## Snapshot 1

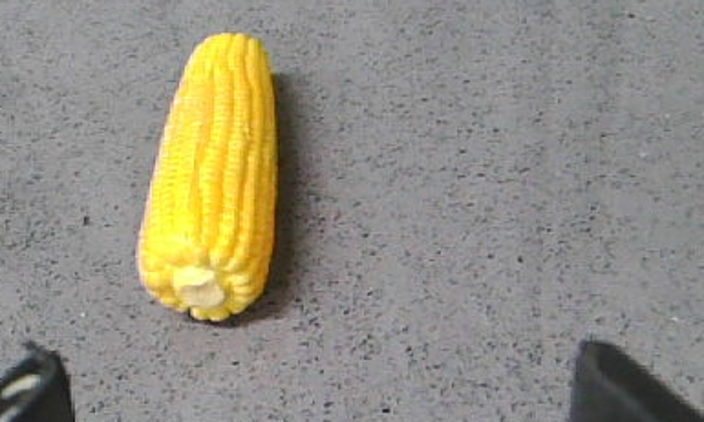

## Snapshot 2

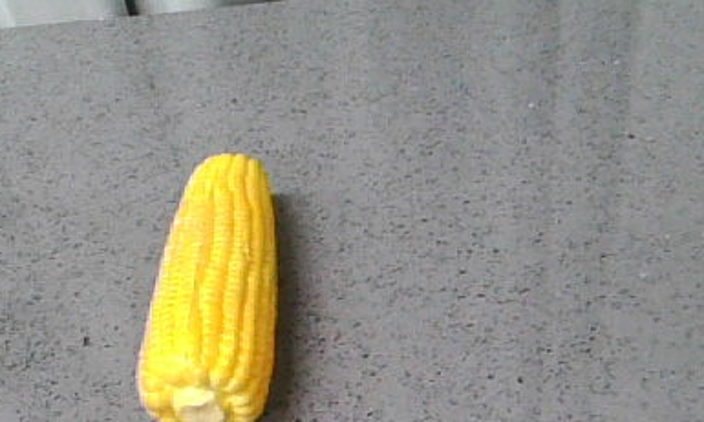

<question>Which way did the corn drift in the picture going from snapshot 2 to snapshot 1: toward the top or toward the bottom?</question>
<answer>toward the top</answer>
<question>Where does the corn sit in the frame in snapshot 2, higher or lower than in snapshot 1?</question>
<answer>lower</answer>
